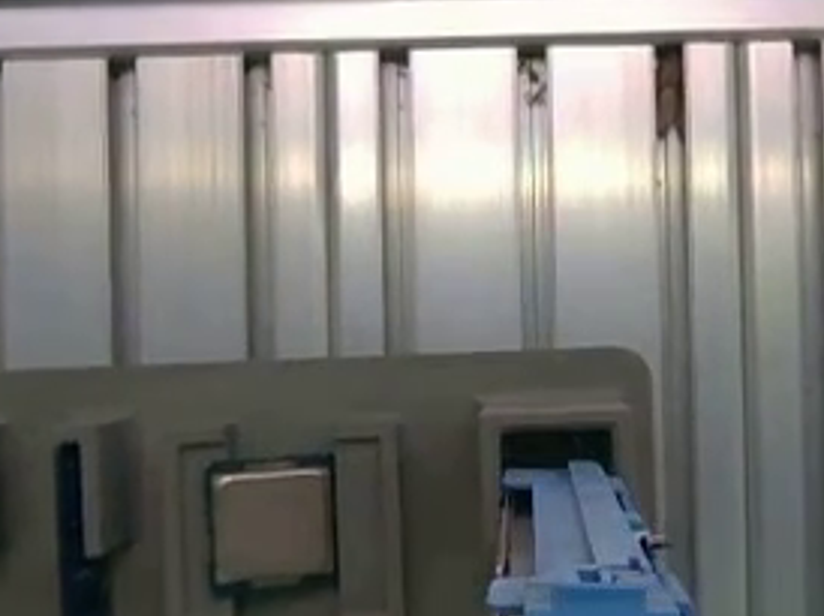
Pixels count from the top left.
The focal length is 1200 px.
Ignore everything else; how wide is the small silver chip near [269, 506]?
0.033m

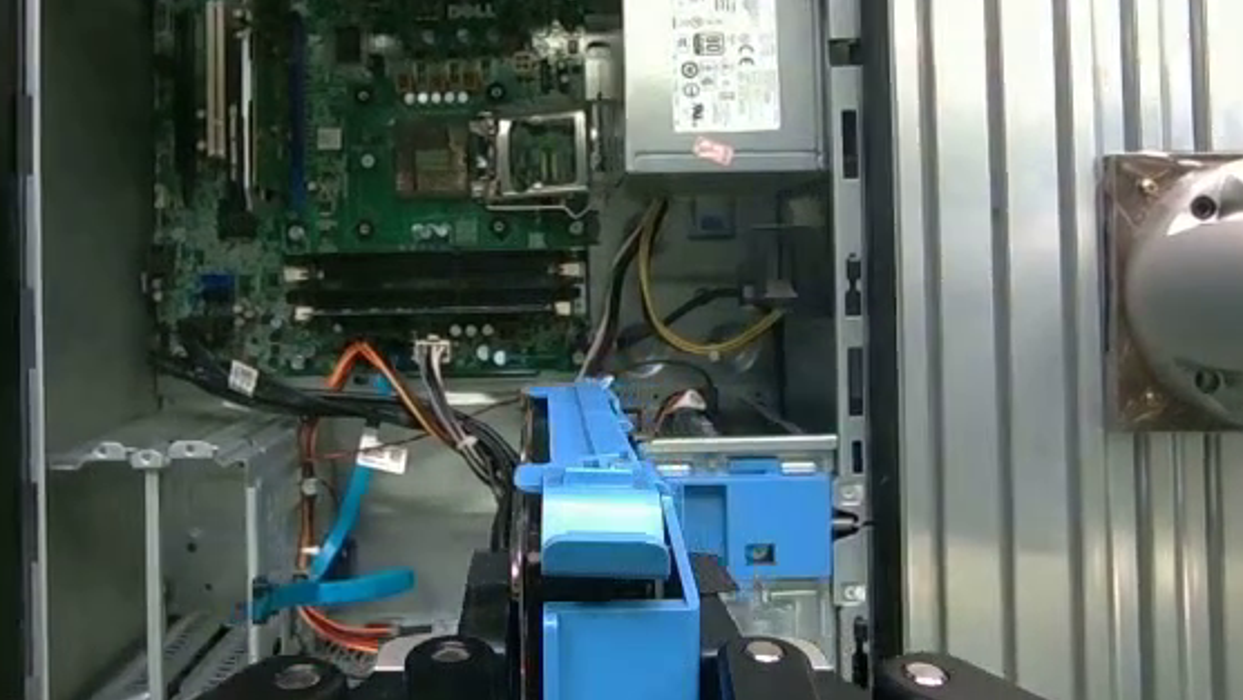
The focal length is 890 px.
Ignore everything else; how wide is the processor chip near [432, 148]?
0.039m

